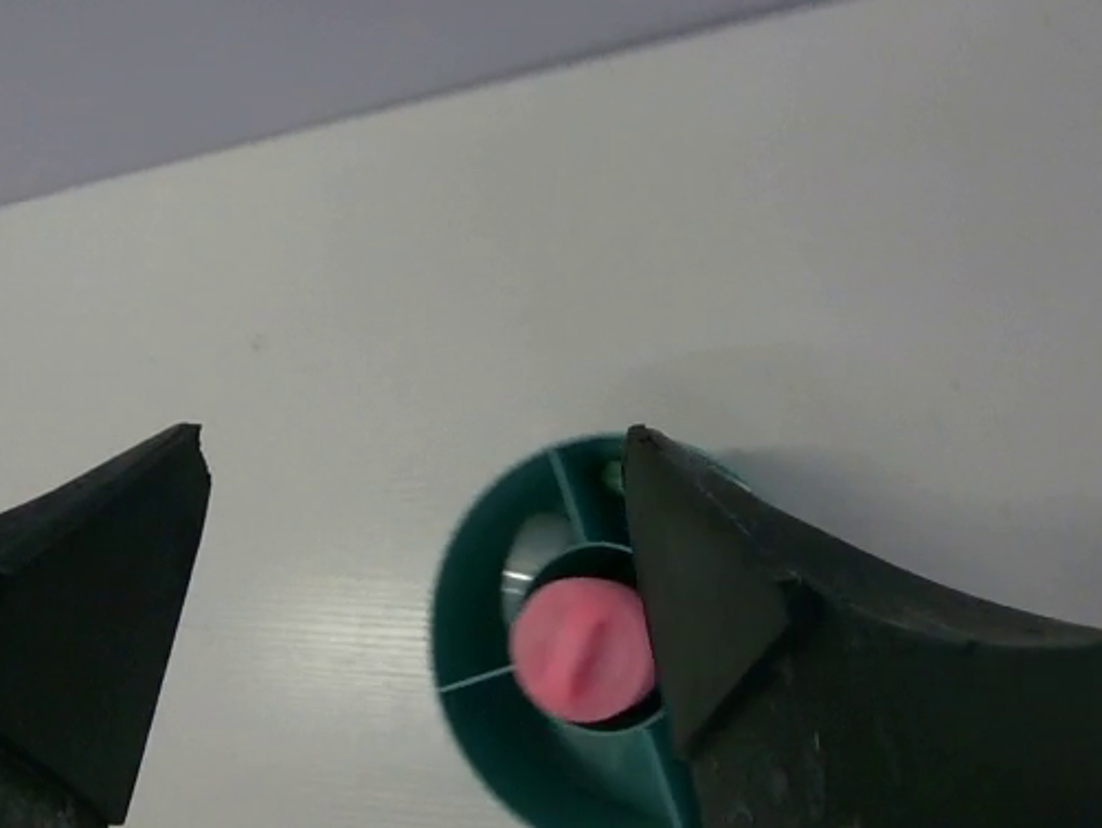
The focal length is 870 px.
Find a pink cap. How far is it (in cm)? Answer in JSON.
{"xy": [580, 640], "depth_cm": 25.7}
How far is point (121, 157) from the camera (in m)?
0.630
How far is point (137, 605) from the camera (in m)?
0.116
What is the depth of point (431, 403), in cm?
48.4
